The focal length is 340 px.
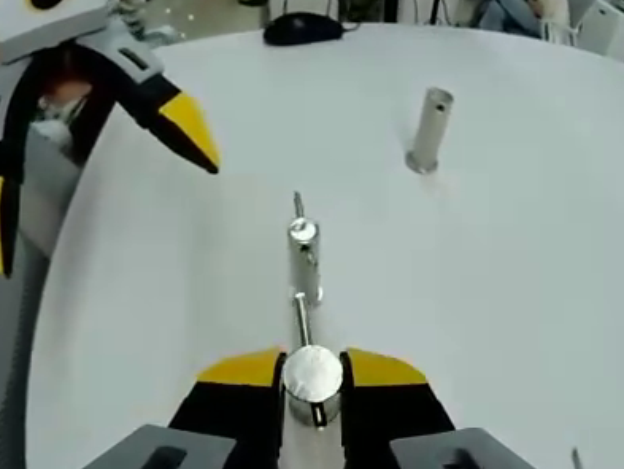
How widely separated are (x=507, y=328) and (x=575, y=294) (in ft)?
0.225

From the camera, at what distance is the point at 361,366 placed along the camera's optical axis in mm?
101

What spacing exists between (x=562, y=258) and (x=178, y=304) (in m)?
0.263

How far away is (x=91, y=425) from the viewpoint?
5.34 inches

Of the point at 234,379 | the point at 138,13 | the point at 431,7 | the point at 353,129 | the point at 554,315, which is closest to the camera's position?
the point at 234,379

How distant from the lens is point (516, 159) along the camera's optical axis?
0.259 metres

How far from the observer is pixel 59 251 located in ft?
0.665

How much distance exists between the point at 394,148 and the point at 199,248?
6.73 inches

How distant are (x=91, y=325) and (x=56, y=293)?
0.044 meters

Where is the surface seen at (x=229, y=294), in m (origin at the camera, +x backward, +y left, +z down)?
(-0.190, 0.047, 0.036)

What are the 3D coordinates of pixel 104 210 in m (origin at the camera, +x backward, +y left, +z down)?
(-0.227, 0.162, -0.016)

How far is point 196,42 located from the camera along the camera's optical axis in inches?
16.45

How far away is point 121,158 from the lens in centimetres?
26.3

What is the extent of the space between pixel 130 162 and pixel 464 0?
2.343m

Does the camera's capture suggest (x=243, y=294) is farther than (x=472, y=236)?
No

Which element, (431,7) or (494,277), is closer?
(494,277)

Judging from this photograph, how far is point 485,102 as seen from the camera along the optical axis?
0.315 meters

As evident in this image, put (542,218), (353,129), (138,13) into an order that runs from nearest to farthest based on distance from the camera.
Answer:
(542,218) < (353,129) < (138,13)

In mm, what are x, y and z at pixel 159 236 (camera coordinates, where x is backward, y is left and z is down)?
(-214, 104, 3)

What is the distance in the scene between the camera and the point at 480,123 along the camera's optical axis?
0.954 ft

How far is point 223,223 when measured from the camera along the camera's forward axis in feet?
0.722

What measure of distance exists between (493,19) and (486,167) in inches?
74.67

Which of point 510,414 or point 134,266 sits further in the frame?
point 134,266
